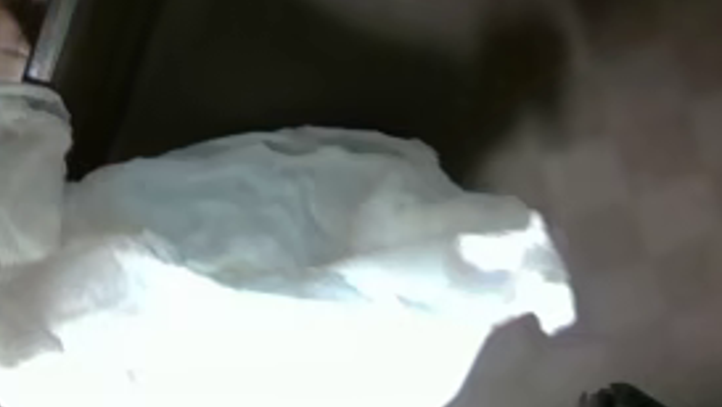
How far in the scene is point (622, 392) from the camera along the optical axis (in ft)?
0.316

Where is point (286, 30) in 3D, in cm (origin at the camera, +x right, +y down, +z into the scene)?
(-1.2, -2.7, 13.3)

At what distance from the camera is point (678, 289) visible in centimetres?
15.8

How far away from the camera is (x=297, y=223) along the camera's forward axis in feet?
0.376

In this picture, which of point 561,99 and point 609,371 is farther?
point 609,371

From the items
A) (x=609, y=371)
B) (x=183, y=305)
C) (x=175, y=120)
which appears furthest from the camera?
(x=609, y=371)

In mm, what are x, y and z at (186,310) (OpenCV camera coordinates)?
(-22, 13, 107)

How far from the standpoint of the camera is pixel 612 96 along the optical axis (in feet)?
0.465

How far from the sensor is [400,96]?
139 mm

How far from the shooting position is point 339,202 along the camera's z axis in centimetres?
11.7

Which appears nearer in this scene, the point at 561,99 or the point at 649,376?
the point at 561,99

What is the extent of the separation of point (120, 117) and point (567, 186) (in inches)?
2.96

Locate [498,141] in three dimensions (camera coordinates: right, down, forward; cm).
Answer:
(2.2, -1.0, 14.4)

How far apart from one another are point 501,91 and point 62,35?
0.069 metres

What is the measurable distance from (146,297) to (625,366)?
0.096 metres

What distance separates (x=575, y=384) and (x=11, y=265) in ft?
0.345

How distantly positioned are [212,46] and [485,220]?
5.1cm

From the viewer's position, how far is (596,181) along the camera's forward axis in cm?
14.8

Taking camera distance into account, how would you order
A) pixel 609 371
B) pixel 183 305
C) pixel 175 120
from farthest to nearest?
1. pixel 609 371
2. pixel 175 120
3. pixel 183 305

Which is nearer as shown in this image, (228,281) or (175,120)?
(228,281)

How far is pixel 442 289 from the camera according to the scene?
113 millimetres

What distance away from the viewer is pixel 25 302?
10.3cm

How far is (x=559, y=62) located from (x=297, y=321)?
0.202 feet
